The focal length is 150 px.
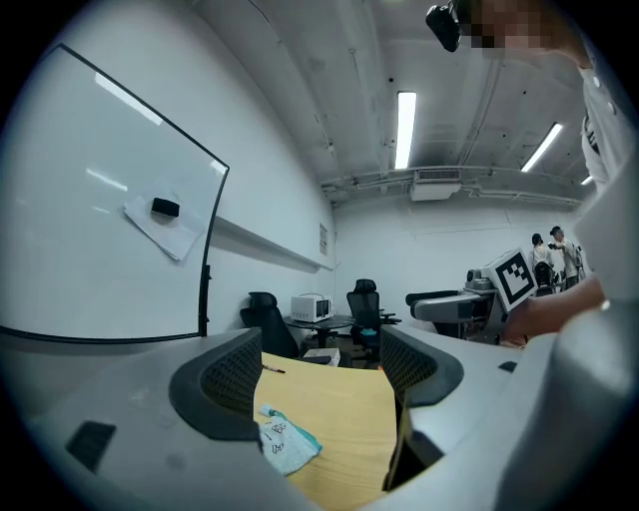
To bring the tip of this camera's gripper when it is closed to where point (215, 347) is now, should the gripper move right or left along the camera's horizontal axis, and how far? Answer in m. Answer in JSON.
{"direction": "left", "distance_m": 0.056}

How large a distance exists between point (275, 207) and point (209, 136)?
822 millimetres

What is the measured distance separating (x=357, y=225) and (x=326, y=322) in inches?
98.59

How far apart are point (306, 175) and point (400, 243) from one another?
2.289m

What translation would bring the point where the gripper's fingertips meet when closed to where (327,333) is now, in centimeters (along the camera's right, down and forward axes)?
(5.4, 69.8, 122.8)

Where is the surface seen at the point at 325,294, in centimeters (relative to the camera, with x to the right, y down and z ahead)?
(9.0, 79.9, 295.3)

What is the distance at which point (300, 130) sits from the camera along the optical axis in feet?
5.550

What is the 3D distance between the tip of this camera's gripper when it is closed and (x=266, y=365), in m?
0.613

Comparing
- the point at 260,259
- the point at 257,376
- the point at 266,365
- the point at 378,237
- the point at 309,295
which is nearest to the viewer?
the point at 257,376

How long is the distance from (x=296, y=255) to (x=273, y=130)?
1518 millimetres

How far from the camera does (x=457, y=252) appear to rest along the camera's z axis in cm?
247.9

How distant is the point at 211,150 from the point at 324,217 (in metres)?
2.372

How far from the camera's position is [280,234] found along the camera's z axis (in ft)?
4.762

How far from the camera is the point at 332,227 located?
11.339 ft

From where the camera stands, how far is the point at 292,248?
1.660m

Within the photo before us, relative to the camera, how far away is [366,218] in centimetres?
332.6

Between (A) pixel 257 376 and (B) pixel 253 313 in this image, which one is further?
(B) pixel 253 313

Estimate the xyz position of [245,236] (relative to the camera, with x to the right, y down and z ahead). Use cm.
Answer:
(-63.3, -15.8, 116.8)

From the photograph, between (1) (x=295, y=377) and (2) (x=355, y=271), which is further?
(2) (x=355, y=271)

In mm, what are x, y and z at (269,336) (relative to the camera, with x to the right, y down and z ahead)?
(-400, 626, 1036)

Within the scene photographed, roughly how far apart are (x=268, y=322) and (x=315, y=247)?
1.406 meters

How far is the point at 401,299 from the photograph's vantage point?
2.708 m

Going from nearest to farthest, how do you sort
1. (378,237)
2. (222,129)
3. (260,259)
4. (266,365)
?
(266,365), (222,129), (260,259), (378,237)

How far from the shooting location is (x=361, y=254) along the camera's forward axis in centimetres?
319.0

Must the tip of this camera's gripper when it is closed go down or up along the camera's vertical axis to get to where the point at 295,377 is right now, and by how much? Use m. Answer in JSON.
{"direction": "down", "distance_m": 0.382}

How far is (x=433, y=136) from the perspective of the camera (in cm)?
171.0

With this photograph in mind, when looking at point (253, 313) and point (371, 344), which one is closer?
point (253, 313)
